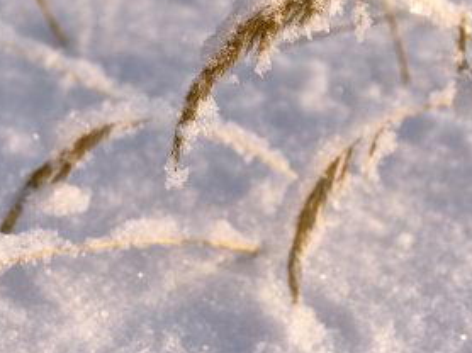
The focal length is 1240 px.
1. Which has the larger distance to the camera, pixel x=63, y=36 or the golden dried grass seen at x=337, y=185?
pixel x=63, y=36
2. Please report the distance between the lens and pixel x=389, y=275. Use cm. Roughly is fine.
around 50 cm
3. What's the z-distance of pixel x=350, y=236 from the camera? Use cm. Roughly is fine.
around 51 cm
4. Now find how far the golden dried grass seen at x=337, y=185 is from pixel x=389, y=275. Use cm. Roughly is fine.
around 6 cm
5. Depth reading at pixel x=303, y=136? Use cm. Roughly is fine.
around 56 cm
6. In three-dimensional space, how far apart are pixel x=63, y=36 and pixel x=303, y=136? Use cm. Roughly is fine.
around 14 cm
